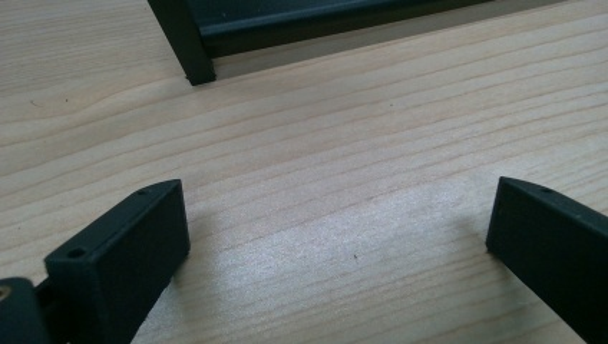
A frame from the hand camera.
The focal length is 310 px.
Check which of pixel x=377, y=59 and pixel x=360, y=310 is farther from the camera. Answer in a sentence.
Answer: Of the two, pixel x=377, y=59 and pixel x=360, y=310, the farther is pixel x=377, y=59.
Compute the depth of pixel x=386, y=125 in camera coordinates. Answer in centimetres. Answer in a sentence.
Answer: The camera is separated from pixel x=386, y=125 by 10.5 cm.
For this image, is pixel x=155, y=273 less than 2.7 cm away from the camera? (Y/N)
Answer: N
How far off is pixel x=377, y=59 from pixel x=218, y=132? Answer in centimetres. Answer in a sentence.
Answer: The Euclidean distance from pixel x=218, y=132 to pixel x=377, y=59 measures 6.6 cm.
So how far away from us is pixel x=565, y=122 in this picture? Answer in centimetres. Answer in a sentence.
Answer: The range from the camera to pixel x=565, y=122 is 10.6 cm.
What's the distance between pixel x=360, y=310 and pixel x=114, y=49? Answer in centimetres. Answer in a sentence.
Answer: The direct distance between pixel x=360, y=310 and pixel x=114, y=49 works out to 13.0 cm.
